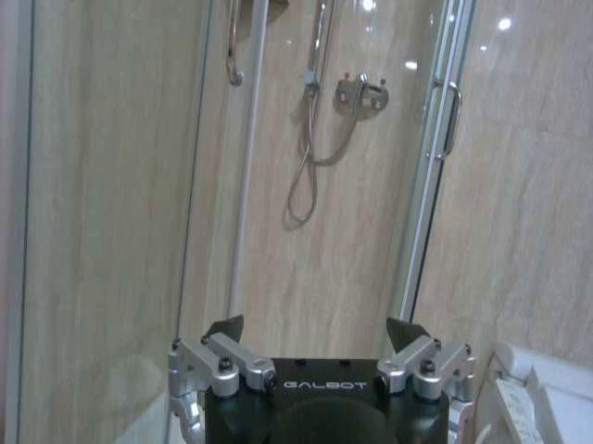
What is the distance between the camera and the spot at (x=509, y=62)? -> 112.7 cm
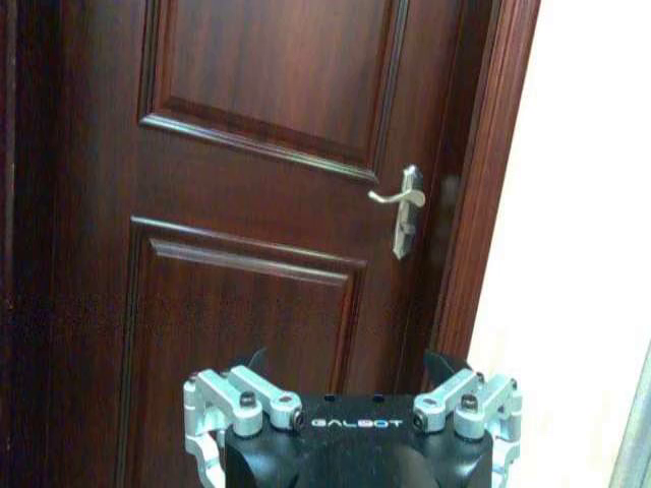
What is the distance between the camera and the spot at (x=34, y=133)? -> 50.8 cm
